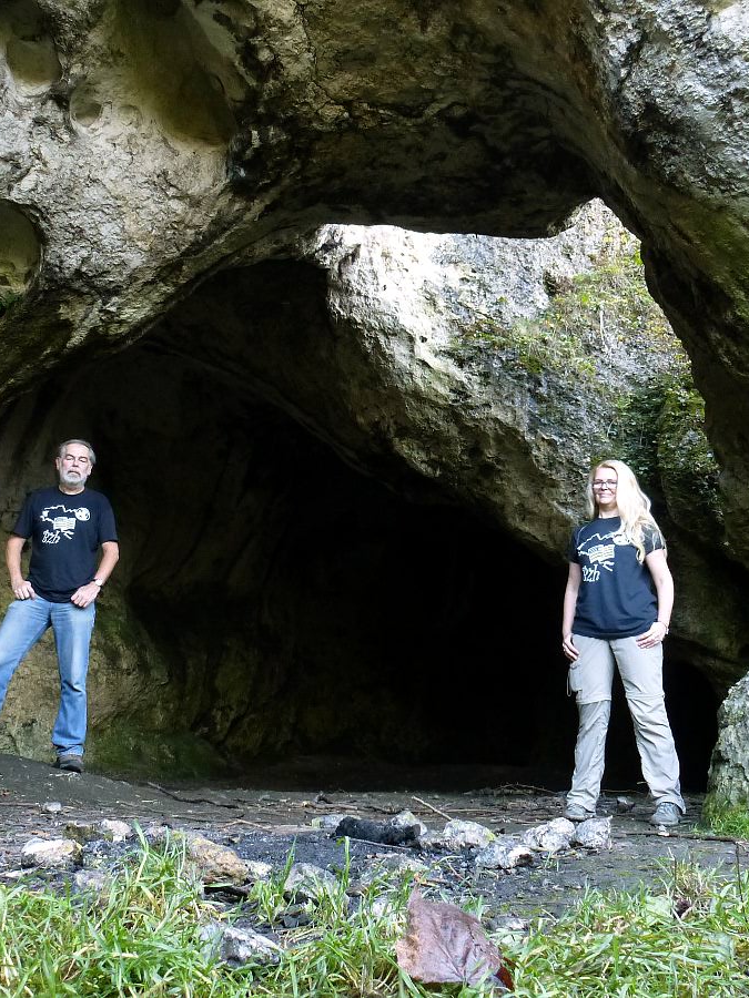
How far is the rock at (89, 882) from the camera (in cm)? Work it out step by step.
Edges: (71, 883), (111, 883)
Real size ≈ 11.7 cm
Size in the image = 111 − 71 = 40 px
Focal length ≈ 920 px
Distance = focal length × real size ÷ size in the image = 920 × 11.7 ÷ 40 = 269.1 cm
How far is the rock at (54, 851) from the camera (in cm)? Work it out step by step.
Edges: (20, 853), (81, 853)
Real size ≈ 21.2 cm
Size in the image = 81 − 20 = 61 px
Distance = focal length × real size ÷ size in the image = 920 × 21.2 ÷ 61 = 319.7 cm
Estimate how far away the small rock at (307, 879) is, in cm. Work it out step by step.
Edges: (284, 882), (336, 882)
Real size ≈ 15.2 cm
Size in the image = 336 − 284 = 52 px
Distance = focal length × real size ÷ size in the image = 920 × 15.2 ÷ 52 = 268.9 cm
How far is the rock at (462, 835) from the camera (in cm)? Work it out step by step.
Edges: (421, 835), (496, 835)
Real size ≈ 28.9 cm
Size in the image = 496 − 421 = 75 px
Distance = focal length × real size ÷ size in the image = 920 × 28.9 ÷ 75 = 354.5 cm
